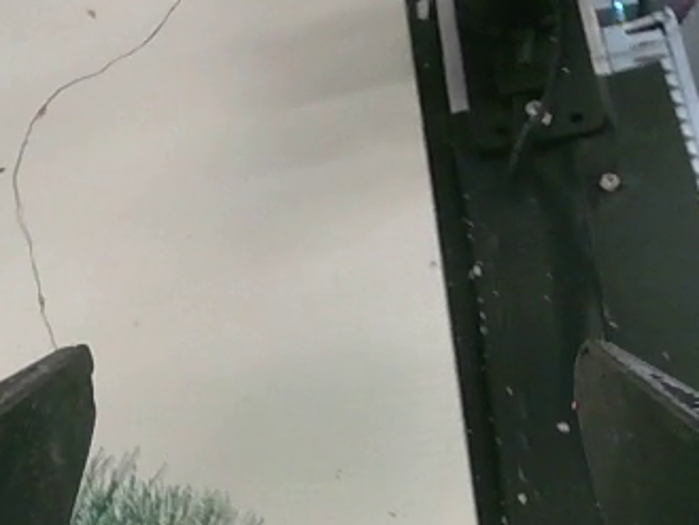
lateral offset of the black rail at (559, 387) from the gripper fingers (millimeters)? right by 106 mm
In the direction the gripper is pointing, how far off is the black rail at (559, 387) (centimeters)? approximately 12.5 cm
